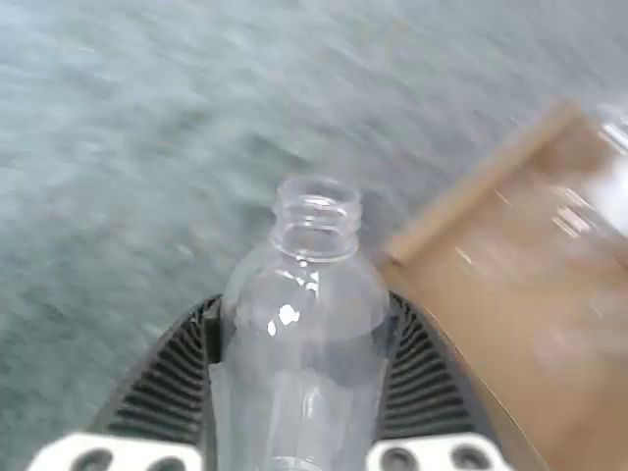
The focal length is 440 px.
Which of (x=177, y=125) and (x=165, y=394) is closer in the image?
(x=165, y=394)

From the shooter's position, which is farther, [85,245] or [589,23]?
[589,23]

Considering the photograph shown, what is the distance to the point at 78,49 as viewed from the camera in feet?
0.838

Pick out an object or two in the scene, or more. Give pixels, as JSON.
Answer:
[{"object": "clear bottle", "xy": [313, 246]}]

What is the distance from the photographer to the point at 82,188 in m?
0.242

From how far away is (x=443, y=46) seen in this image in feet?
1.004

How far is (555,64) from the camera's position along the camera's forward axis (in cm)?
32.3

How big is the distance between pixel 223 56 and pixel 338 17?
0.270 ft

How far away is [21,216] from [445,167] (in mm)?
247

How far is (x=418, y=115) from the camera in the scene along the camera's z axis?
0.954 ft

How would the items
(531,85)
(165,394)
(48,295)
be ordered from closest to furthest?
(165,394) → (48,295) → (531,85)

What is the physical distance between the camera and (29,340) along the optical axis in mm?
223

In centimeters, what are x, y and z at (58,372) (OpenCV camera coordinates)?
(-13.3, 6.8, 22.3)

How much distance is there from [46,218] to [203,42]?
0.446 feet

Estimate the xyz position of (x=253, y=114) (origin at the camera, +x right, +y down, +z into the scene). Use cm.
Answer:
(-4.2, -7.4, 26.8)

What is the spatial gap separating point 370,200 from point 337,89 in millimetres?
75

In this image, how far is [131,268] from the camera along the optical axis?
0.784 feet

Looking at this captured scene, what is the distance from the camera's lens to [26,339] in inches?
8.77
